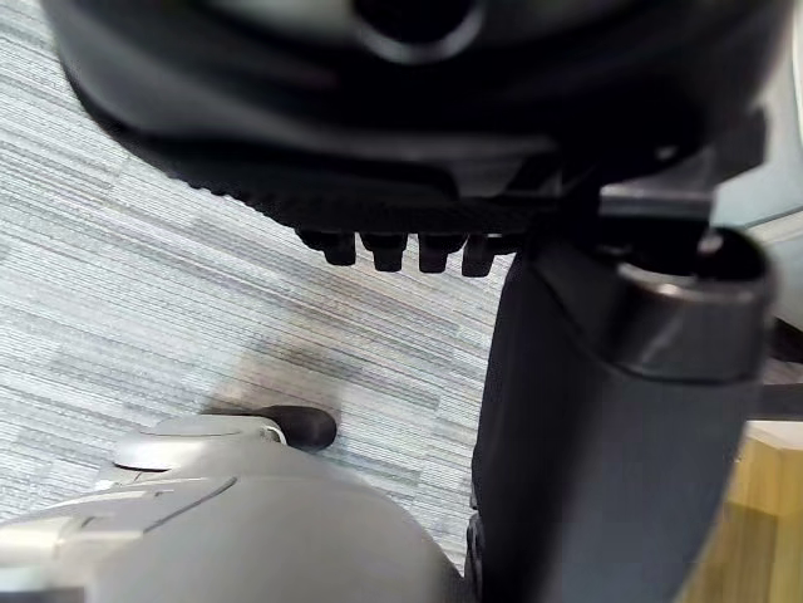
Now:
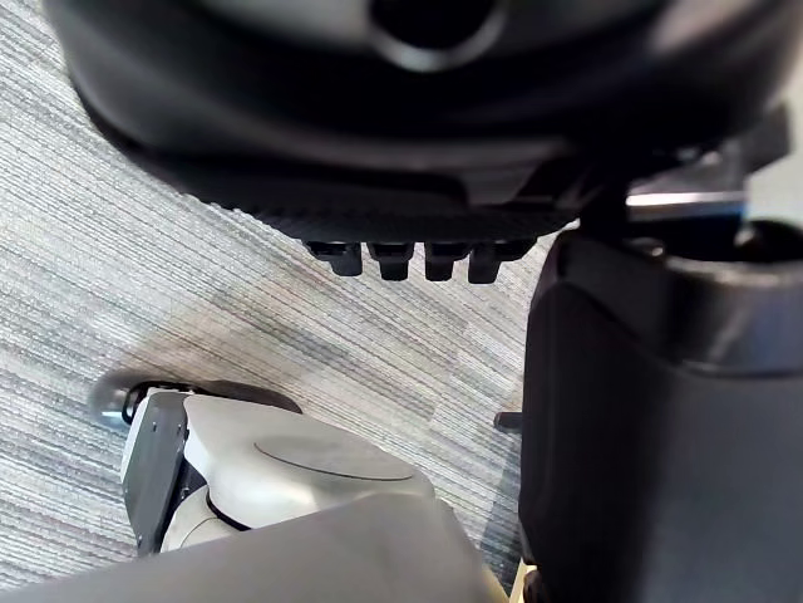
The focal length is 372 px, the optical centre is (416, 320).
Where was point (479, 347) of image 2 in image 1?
[472, 343]
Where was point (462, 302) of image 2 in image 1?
[451, 309]
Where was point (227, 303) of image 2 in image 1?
[267, 348]
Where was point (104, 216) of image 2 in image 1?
[174, 305]
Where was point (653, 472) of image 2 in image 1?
on the gripper
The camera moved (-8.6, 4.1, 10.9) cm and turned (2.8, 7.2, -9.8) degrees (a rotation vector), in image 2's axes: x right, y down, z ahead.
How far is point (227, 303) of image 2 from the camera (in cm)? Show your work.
In image 1: (267, 348)
Lens distortion: small
With the camera's turn undone = (267, 348) rotated by (-2.8, -7.2, 9.8) degrees = (205, 337)
Shift in y = 337 - 303 = 34 px
Pixels from centre = 337 - 320 = 17 px
Depth = (focal length × move down - pixels from centre × move ahead) / shift = (372 × 4.1 - 17 × 10.9) / 34 = (1525.2 - 185.3) / 34 = 1339.9 / 34 = 39.4 cm
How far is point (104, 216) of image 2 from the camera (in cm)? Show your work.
In image 1: (174, 305)
Lens distortion: small
With the camera's turn undone = (174, 305) rotated by (-2.8, -7.2, 9.8) degrees = (108, 274)
Shift in y = 274 - 216 = 58 px
Pixels from centre = 274 - 320 = -46 px
Depth = (focal length × move down - pixels from centre × move ahead) / shift = (372 × 4.1 - (-46) × 10.9) / 58 = (1525.2 - (-501.4)) / 58 = 2026.6 / 58 = 34.9 cm
